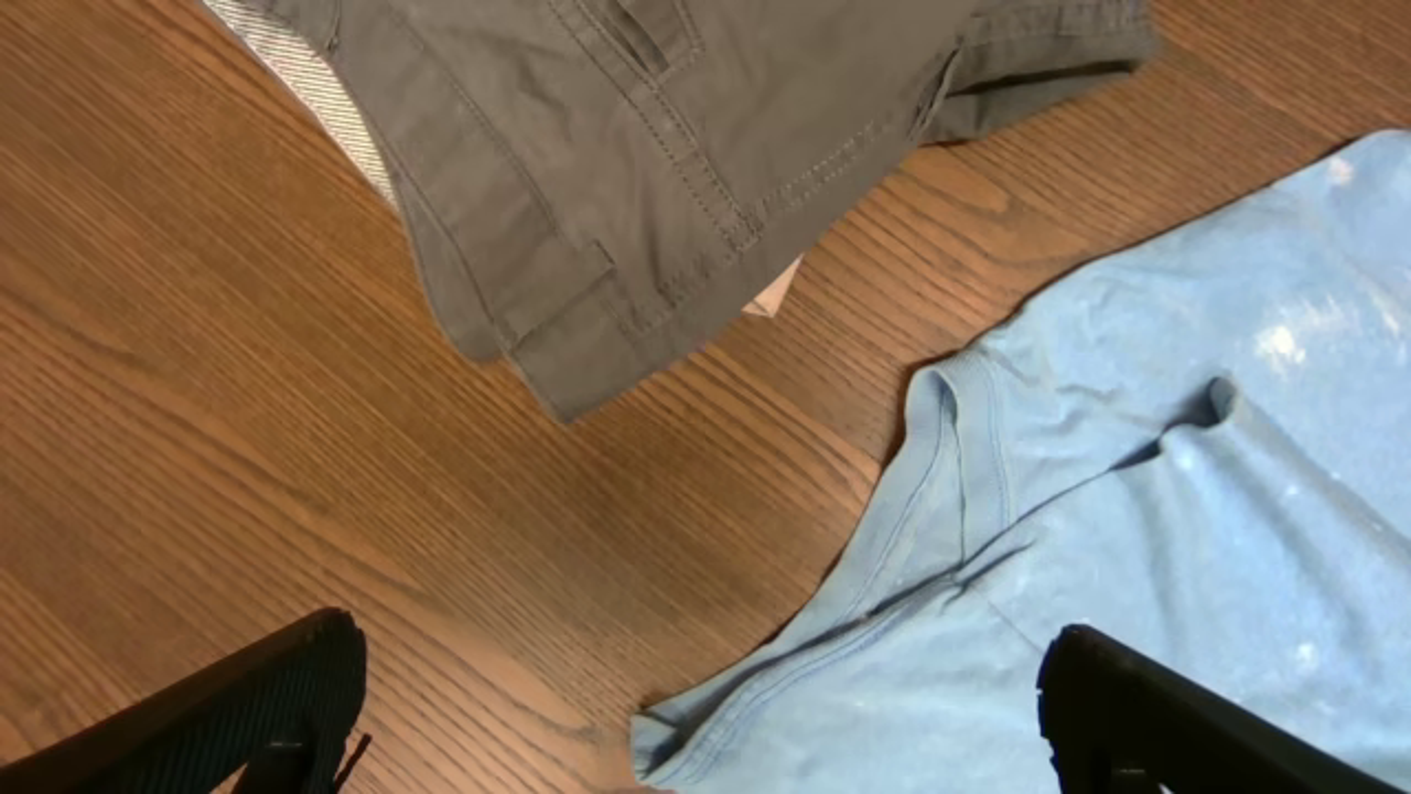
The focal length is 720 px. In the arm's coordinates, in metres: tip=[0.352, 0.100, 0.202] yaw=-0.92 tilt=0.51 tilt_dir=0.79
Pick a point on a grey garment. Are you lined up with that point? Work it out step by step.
Grey garment: pixel (629, 144)
Spot straight below the gripper: (742, 505)
Offset right in the image ≈ -0.037 m
Offset up in the image ≈ 0.125 m
Image right, in the arm's axes = (cos(yaw), sin(yaw)) = (cos(-0.92), sin(-0.92)) = (0.606, -0.796)
Image up, in the arm's axes = (-sin(yaw), cos(yaw)) = (0.796, 0.606)
Move = offset right × image right + offset up × image up = -0.037 × (0.606, -0.796) + 0.125 × (0.796, 0.606) = (0.077, 0.105) m
New position = tip + move = (0.352, 0.100) + (0.077, 0.105) = (0.429, 0.205) m
Length of the move = √(0.077² + 0.105²) = 0.130 m
Lined up (within 0.02 m)? 0.130 ≥ 0.02, so no
